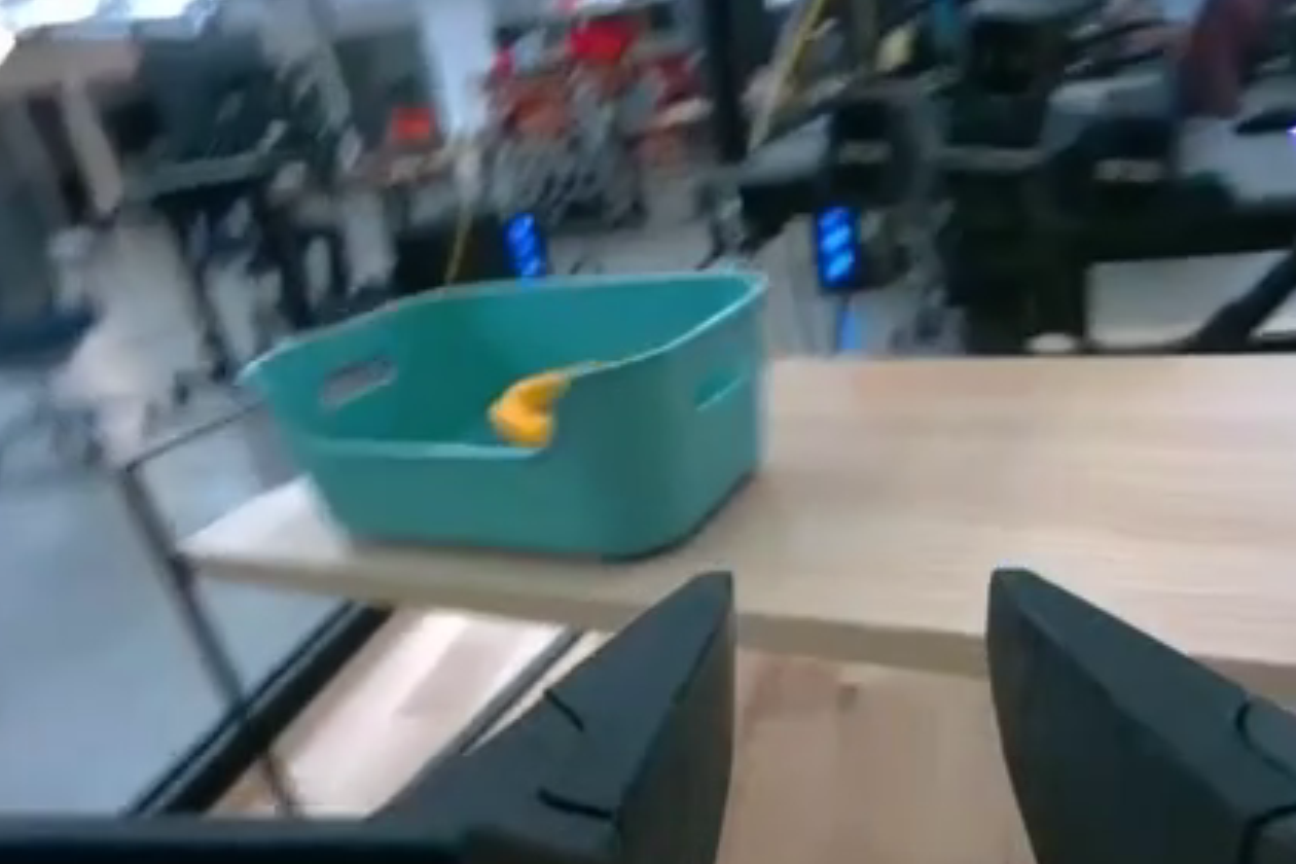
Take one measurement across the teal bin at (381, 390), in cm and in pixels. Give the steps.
Physical size: about 15.3 cm
Edges: (278, 431), (756, 411)
Size in the image = sqrt((756 - 278)^2 + (431 - 411)^2) = 478 px
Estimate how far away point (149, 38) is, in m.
3.244
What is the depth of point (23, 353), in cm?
344.8
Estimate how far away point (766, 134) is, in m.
1.243
